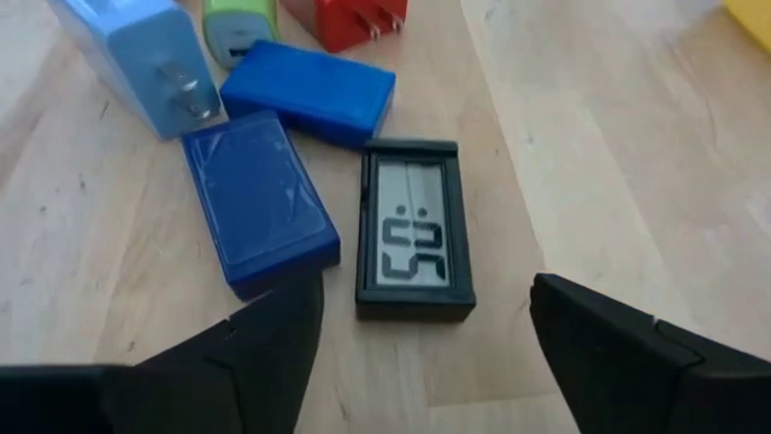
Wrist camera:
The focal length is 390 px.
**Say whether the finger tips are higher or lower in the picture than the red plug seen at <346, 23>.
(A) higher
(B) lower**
(B)

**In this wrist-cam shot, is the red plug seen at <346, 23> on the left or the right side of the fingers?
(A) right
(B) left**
(B)

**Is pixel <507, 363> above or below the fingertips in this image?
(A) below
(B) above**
(A)

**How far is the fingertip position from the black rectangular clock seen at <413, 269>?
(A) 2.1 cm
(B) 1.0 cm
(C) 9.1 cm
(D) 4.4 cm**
(B)

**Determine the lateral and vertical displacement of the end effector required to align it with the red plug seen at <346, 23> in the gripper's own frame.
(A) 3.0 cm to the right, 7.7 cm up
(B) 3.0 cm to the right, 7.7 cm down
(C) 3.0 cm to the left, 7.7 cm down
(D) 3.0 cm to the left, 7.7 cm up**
(D)

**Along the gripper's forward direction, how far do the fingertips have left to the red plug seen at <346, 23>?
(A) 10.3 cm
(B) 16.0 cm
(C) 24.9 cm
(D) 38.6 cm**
(A)

